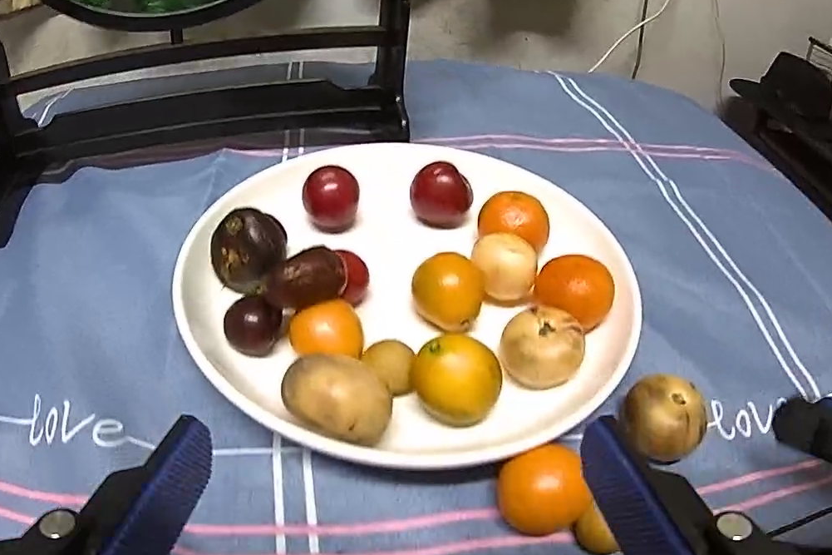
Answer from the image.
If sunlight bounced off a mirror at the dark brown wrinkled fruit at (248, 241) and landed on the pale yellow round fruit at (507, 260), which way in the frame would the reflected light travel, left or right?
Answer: right
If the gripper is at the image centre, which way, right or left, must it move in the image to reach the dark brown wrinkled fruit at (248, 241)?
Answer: left
